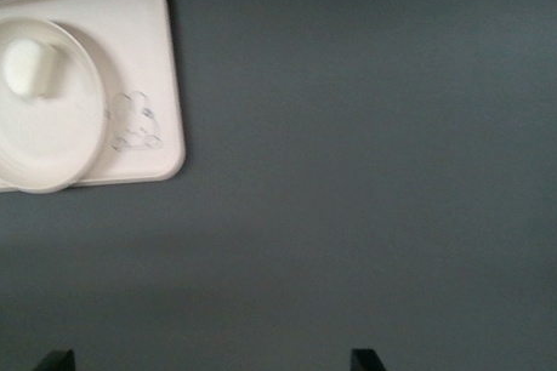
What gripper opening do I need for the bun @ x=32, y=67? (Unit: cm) Approx. 5.3 cm
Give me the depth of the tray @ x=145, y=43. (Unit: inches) Approx. 20.1 in
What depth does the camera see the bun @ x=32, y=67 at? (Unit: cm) Approx. 53.4 cm
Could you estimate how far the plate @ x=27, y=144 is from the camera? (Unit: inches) Approx. 22.4 in
